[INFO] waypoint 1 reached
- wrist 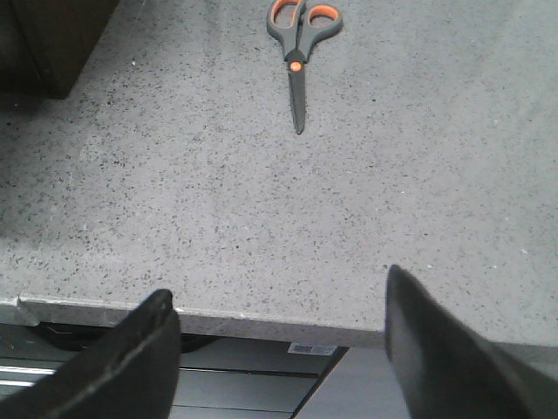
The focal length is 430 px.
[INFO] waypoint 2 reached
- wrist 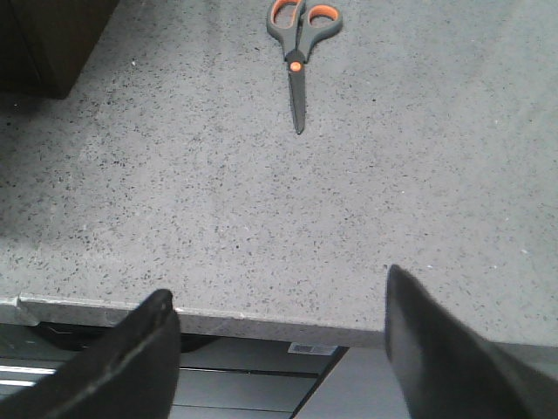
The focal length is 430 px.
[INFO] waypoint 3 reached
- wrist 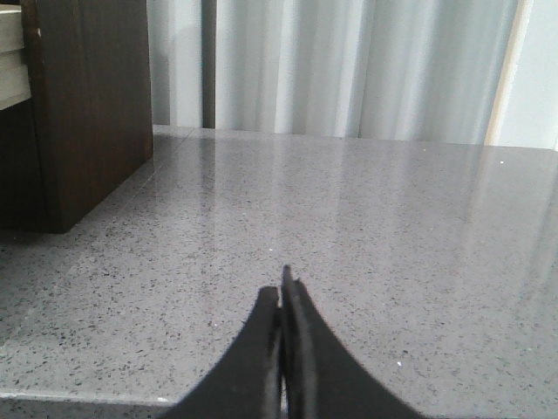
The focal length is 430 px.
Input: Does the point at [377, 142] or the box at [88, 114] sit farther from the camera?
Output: The point at [377, 142]
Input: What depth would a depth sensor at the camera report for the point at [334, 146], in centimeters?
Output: 73.7 centimeters
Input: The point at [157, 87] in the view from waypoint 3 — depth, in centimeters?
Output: 77.7 centimeters
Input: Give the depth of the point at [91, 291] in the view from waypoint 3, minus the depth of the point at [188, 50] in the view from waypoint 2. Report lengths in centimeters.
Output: -11.6 centimeters
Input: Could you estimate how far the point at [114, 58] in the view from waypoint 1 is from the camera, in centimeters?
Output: 39.1 centimeters
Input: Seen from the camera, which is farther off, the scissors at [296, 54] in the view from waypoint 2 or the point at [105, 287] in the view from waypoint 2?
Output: The scissors at [296, 54] in the view from waypoint 2
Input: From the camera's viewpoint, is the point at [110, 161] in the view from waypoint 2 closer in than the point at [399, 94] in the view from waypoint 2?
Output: Yes
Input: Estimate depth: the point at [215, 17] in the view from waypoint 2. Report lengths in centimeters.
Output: 44.6 centimeters
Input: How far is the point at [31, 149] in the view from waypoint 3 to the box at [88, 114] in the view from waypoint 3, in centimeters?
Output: 6.9 centimeters
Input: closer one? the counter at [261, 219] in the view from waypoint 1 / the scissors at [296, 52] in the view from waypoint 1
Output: The counter
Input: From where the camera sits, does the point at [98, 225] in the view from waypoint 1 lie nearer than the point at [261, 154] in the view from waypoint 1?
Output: Yes
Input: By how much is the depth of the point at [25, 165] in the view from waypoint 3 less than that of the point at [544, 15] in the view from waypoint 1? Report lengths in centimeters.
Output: 17.8 centimeters
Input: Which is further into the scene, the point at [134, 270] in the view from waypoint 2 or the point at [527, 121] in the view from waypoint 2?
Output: The point at [527, 121] in the view from waypoint 2
